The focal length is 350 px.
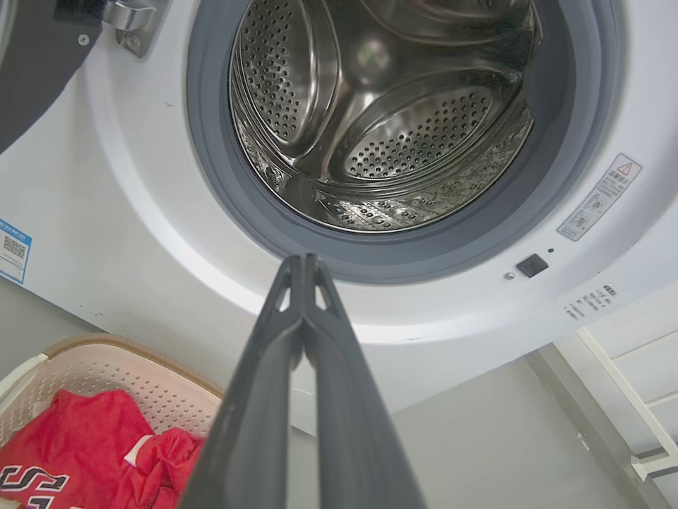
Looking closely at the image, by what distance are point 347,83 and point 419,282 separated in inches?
16.09

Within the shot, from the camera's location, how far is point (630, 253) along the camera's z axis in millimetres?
329

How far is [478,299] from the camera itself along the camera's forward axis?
403mm

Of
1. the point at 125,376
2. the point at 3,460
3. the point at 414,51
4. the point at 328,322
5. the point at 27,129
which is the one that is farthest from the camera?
the point at 414,51

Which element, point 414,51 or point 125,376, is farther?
point 414,51

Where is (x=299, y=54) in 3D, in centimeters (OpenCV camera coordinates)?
(-7.0, -35.0, 59.6)

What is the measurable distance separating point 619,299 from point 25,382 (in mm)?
586

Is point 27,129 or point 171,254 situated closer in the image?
point 27,129

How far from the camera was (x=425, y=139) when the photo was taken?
0.684 m

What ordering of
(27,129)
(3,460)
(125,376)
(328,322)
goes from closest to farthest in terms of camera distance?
(328,322)
(27,129)
(3,460)
(125,376)

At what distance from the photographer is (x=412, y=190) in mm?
712

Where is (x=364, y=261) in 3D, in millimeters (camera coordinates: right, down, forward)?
(28, 8, 395)

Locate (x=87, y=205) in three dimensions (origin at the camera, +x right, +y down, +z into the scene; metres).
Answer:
(-0.261, -0.051, 0.339)

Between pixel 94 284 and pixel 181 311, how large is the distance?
0.379 ft

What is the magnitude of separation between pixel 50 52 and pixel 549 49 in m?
0.365

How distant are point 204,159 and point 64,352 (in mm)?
248

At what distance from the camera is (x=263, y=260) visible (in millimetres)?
395

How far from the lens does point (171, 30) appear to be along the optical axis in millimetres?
255

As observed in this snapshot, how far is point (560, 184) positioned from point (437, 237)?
12.7 centimetres

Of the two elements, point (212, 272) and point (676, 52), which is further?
point (212, 272)

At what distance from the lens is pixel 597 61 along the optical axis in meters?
0.250

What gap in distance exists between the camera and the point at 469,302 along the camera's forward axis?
1.335ft

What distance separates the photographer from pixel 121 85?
28.2 cm
